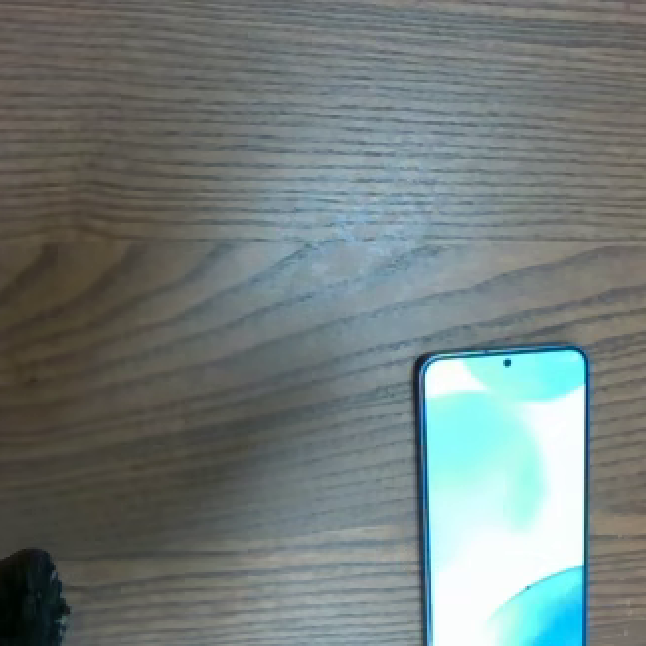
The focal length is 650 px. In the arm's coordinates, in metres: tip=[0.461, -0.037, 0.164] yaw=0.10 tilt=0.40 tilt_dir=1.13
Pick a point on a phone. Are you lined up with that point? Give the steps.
Phone: at (501, 398)
Going straight down, the gripper lands at: (283, 394)
Gap right in the picture ~ 0.090 m
Gap up in the picture ~ -0.002 m
Picture right, in the arm's axes = (cos(yaw), sin(yaw)) = (cos(0.10), sin(0.10)) = (0.995, 0.100)
Picture up, in the arm's axes = (-sin(yaw), cos(yaw)) = (-0.100, 0.995)
Move = gap right * picture right + gap up * picture up = 0.090 * (0.995, 0.100) + (-0.002) * (-0.100, 0.995) = (0.090, 0.007) m
Target = tip + move = (0.461, -0.037) + (0.090, 0.007) = (0.551, -0.030) m
Length of the move = sqrt(0.090**2 + 0.007**2) = 0.090 m
Lined up (within 0.02 m)? 0.090 >= 0.02, so no
